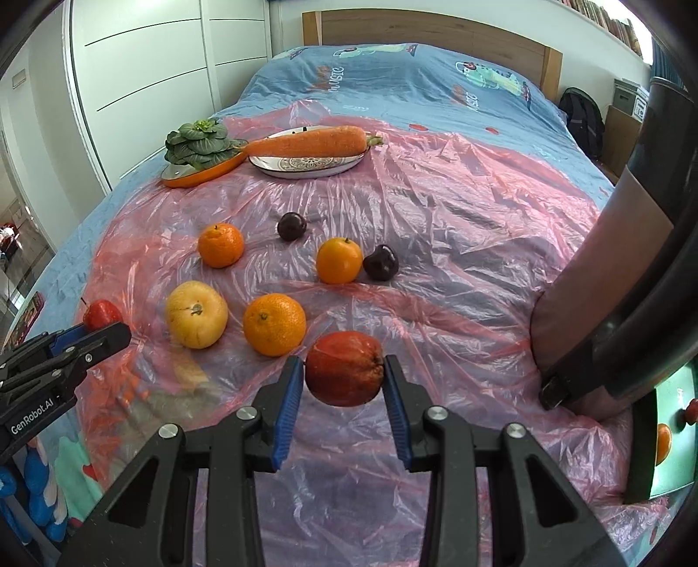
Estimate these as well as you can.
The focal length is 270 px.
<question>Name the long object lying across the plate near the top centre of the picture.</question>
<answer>It is a large orange carrot.</answer>
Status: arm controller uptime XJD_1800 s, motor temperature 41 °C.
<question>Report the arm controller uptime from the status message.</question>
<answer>XJD_1800 s</answer>
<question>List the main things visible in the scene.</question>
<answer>There are robot grippers, several round fruits, a carrot, a leafy green vegetable, plates, a plastic sheet, a bed, a backpack and white cabinet doors.</answer>
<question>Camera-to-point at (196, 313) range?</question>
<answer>176 mm</answer>
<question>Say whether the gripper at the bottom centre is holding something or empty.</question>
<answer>The gripper is holding a round reddish fruit between its jaws.</answer>
